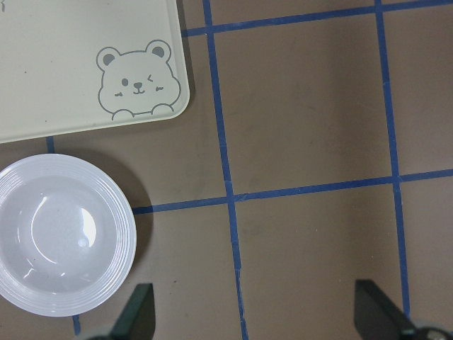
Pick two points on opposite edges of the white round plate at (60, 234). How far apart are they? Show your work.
Real span ≈ 22.4 cm
Opposite edges: (68, 156), (68, 316)
Apparent span = 316 − 156 = 160 px
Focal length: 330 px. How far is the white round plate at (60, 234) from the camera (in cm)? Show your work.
Distance = focal length × real span ÷ apparent span = 330 × 22.4 ÷ 160 = 46.2 cm
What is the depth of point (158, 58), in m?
0.459
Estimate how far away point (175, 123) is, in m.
0.467
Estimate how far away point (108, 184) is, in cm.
44.2
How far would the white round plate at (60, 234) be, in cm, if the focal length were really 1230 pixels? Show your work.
Distance = focal length × real span ÷ apparent span = 1230 × 22.4 ÷ 160 = 172.2 cm
